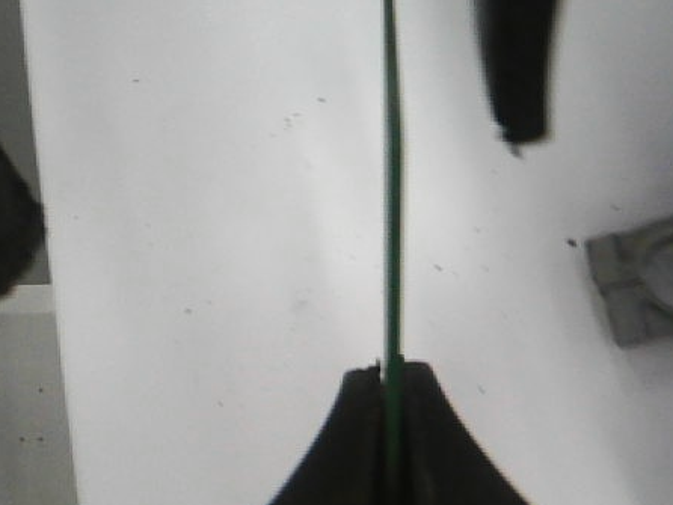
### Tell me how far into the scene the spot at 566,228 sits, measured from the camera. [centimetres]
25.8

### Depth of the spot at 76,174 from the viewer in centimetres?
34.3

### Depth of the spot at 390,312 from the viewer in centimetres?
26.9

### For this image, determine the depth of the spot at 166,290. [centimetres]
31.0

